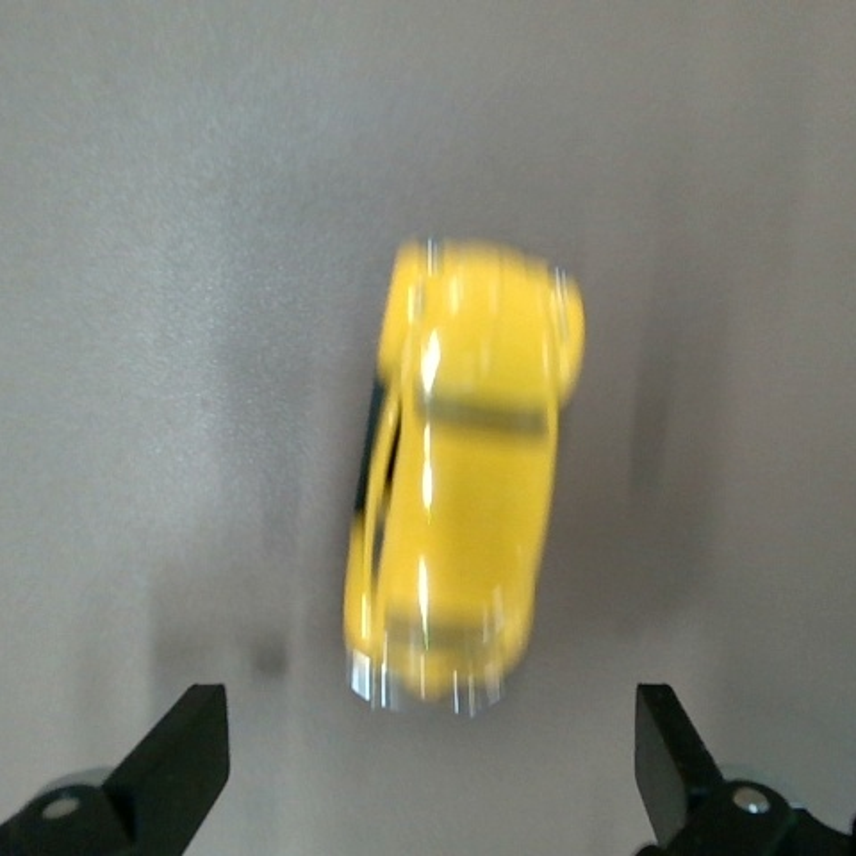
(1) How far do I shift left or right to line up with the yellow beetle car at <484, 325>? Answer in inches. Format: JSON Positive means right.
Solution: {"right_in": 0.5}
